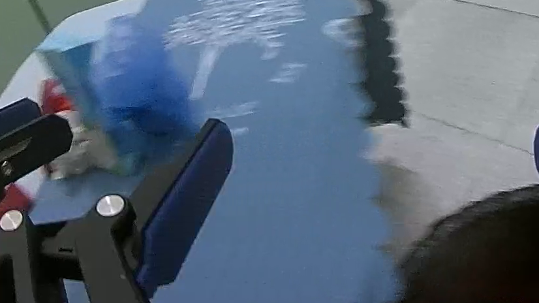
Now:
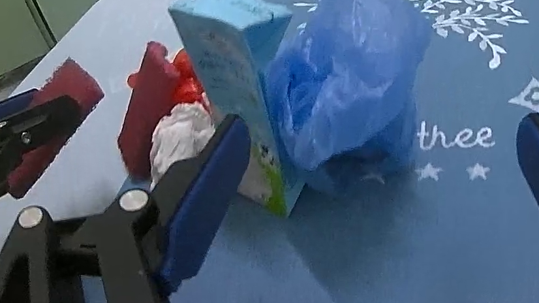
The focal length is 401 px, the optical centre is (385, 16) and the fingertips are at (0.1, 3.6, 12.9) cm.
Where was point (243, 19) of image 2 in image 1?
[66, 46]
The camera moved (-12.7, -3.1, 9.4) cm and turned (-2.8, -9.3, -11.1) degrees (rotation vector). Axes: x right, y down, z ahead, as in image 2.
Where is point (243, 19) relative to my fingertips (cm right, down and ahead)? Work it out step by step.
Same point in image 1: (66, 46)
Lens distortion: too large to triangulate
Depth by eye: about 14.6 cm
Right of the camera: about -5.4 cm
Down from the camera: about 0.1 cm
From the fingertips = (right, down, depth) - fingertips = (-5.4, 0.1, 14.6) - (0.1, 3.6, 12.9) = (-5.5, -3.5, 1.7) cm
If I closed now, would that point be between the fingertips? no
